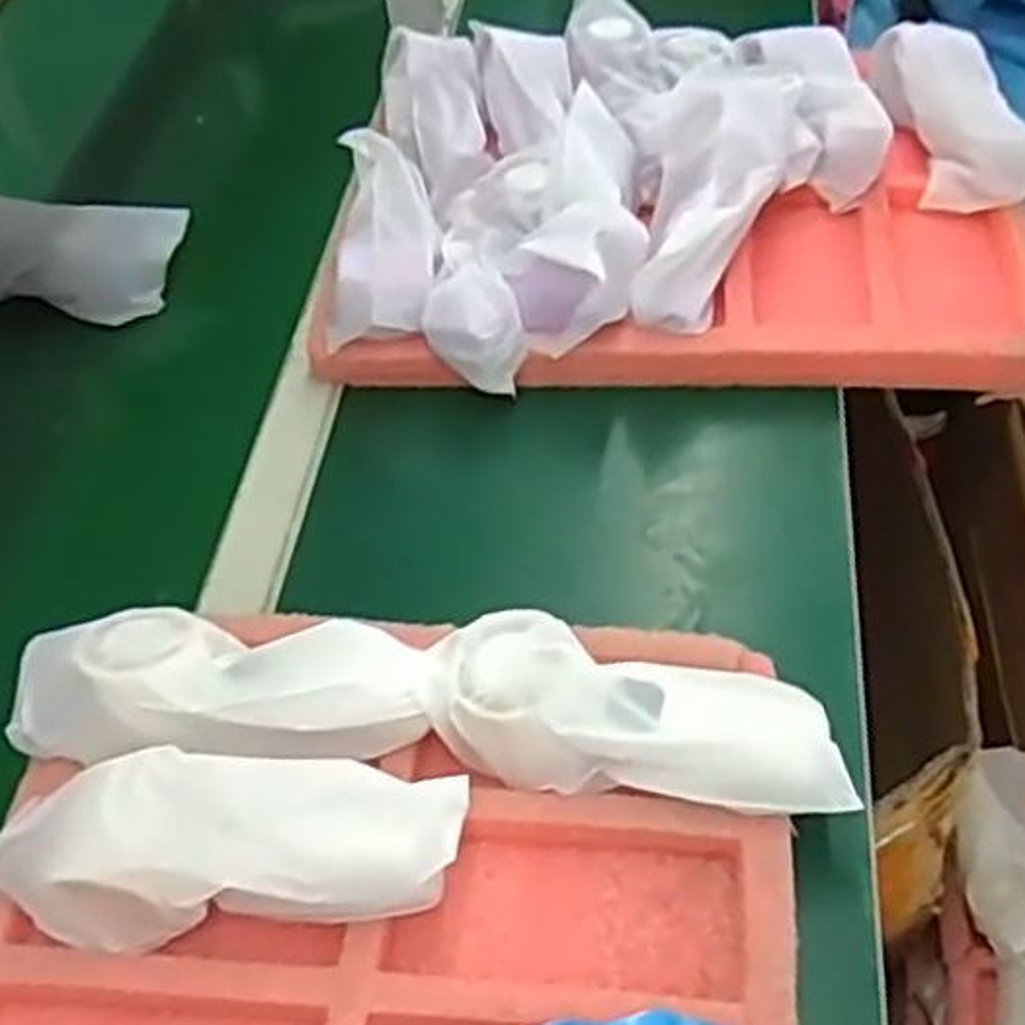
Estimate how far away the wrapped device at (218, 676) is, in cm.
51.0
